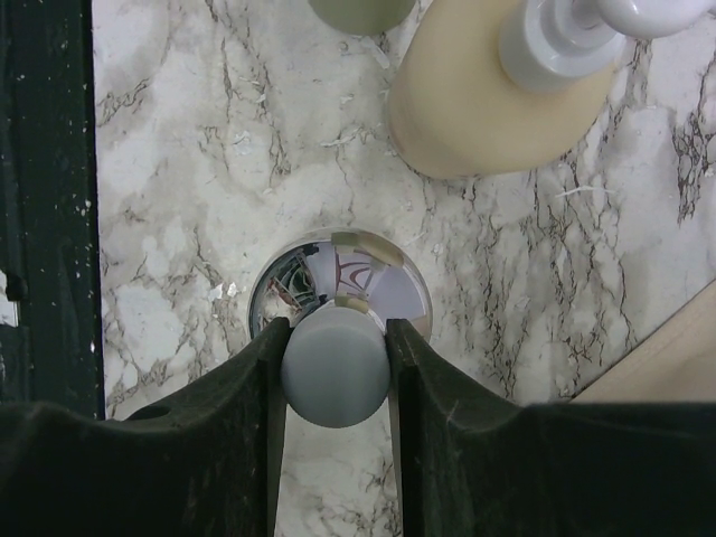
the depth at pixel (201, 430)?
That's 2.4 in.
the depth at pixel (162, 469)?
That's 2.0 in.
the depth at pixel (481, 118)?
That's 6.1 in.
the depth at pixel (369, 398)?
That's 4.8 in.
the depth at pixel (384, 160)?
That's 10.8 in.
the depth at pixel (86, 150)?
That's 10.5 in.
